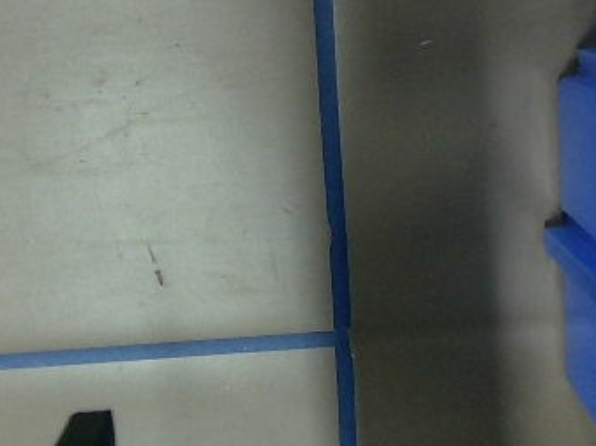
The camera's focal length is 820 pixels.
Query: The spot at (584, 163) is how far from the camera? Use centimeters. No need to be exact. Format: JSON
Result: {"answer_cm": 40}
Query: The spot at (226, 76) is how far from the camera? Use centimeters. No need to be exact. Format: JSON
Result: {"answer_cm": 43}
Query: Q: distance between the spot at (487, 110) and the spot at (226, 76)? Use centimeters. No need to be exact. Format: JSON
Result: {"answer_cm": 14}
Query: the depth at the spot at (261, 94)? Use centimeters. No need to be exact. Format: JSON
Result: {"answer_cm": 43}
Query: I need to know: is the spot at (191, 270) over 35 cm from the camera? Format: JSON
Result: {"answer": true}
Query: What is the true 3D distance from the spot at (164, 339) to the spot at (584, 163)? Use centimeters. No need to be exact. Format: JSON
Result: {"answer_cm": 25}
